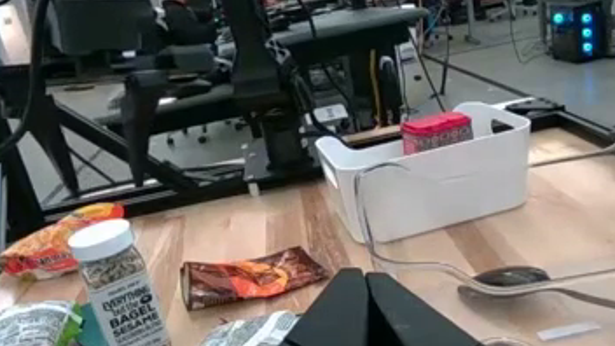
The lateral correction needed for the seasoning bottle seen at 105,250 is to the left.
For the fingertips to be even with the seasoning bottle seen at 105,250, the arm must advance 26.3 cm.
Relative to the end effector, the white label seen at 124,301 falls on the left.
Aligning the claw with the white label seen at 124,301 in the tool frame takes 15.0 cm to the left and 16.2 cm down.
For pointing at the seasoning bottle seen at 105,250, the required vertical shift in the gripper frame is down.
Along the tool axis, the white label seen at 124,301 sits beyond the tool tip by 26.8 cm.
